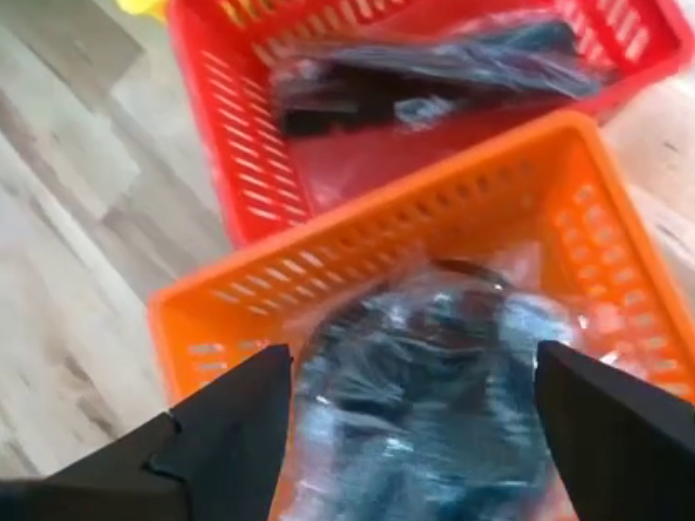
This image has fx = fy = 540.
(1) Determine whether the red basket at column 244, row 12 lies to the left or right of the gripper fingers in image coordinates.
Solution: left
(2) Does the orange basket at column 531, row 188 have to shift right or left so it's in the horizontal middle of the photo?
Solution: left
